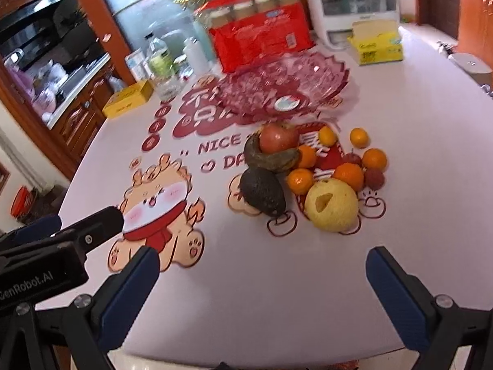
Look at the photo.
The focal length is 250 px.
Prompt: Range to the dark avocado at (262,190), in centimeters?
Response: 34.5 centimeters.

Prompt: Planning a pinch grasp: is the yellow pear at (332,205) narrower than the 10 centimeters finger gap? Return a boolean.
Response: True

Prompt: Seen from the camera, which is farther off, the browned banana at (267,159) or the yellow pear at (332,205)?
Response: The browned banana.

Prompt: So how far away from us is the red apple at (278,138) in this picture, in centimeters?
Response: 39.3 centimeters.

